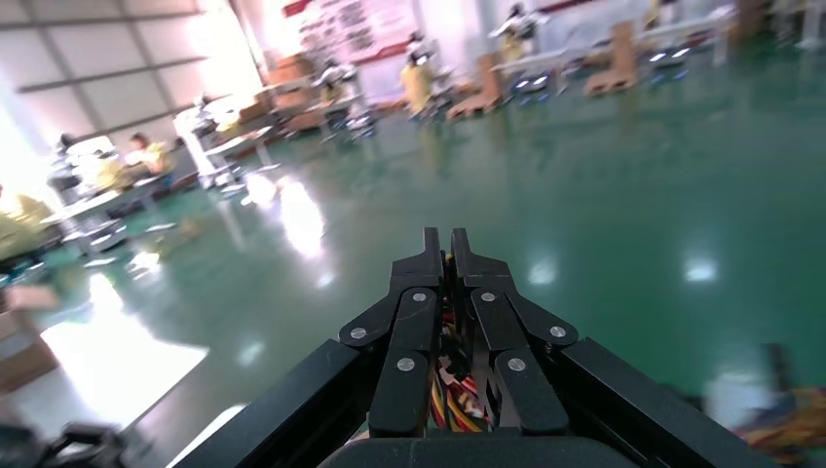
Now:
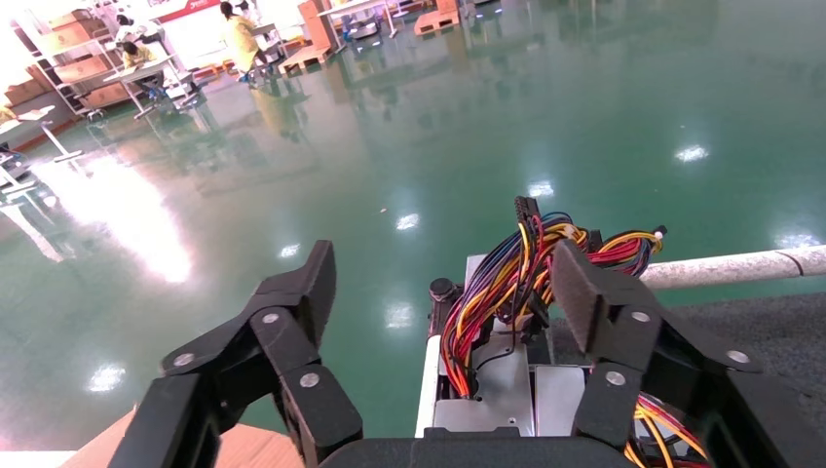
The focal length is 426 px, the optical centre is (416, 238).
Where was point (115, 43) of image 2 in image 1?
[320, 81]
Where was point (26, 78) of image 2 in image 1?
[252, 103]
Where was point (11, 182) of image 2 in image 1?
[228, 183]
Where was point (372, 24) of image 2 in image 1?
[541, 79]
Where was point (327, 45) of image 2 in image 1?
[495, 96]
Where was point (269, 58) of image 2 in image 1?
[438, 103]
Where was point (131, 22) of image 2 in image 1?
[335, 65]
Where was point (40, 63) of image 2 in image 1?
[264, 93]
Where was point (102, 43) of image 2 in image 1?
[310, 80]
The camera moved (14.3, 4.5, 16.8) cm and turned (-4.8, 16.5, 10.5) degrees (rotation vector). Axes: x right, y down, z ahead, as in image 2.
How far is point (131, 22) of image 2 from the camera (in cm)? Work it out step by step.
Same point in image 1: (335, 65)
Lens distortion: small
Corrected for the turn = (335, 65) rotated by (4.8, -16.5, -10.5) degrees = (150, 31)
Parallax in x = 150 - 131 = 19 px
Pixels from centre = 150 - 416 = -266 px
Depth = (focal length * move right - pixels from centre * move ahead) / parallax = (426 * 14.3 - (-266) * 16.8) / 19 = (6091.8 - (-4468.8)) / 19 = 10560.6 / 19 = 555.8 cm
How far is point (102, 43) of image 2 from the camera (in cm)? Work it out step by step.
Same point in image 1: (310, 80)
Lens distortion: small
Corrected for the turn = (310, 80) rotated by (4.8, -16.5, -10.5) degrees = (121, 51)
Parallax in x = 121 - 102 = 19 px
Pixels from centre = 121 - 416 = -295 px
Depth = (focal length * move right - pixels from centre * move ahead) / parallax = (426 * 14.3 - (-295) * 16.8) / 19 = (6091.8 - (-4956)) / 19 = 11047.8 / 19 = 581.5 cm
